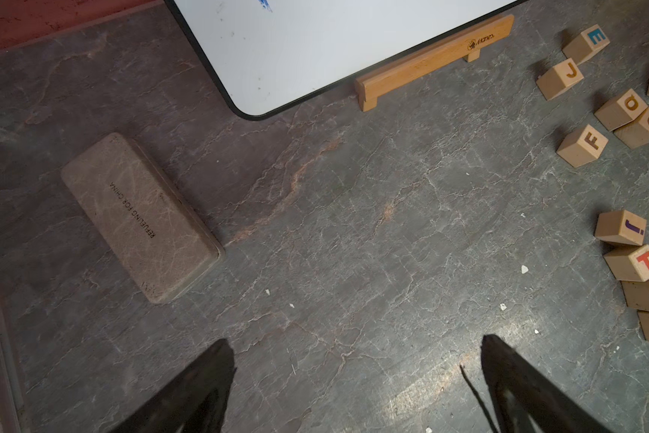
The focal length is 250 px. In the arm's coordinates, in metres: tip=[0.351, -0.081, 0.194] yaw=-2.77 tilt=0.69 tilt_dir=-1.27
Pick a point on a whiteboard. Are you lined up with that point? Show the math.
Whiteboard: at (278, 38)
Going straight down, the gripper lands at: (347, 295)
Error right in the picture ≈ -0.060 m
Error up in the picture ≈ 0.199 m
Picture right, in the arm's axes = (cos(yaw), sin(yaw)) = (cos(-2.77), sin(-2.77)) = (-0.932, -0.363)
Picture up, in the arm's axes = (-sin(yaw), cos(yaw)) = (0.363, -0.932)
Move = error right · picture right + error up · picture up = -0.060 · (-0.932, -0.363) + 0.199 · (0.363, -0.932) = (0.128, -0.164) m
New position = tip + move = (0.351, -0.081) + (0.128, -0.164) = (0.479, -0.245) m
Distance to move = √(0.128² + (-0.164)²) = 0.208 m
Lined up (within 0.02 m)? 0.208 ≥ 0.02, so no
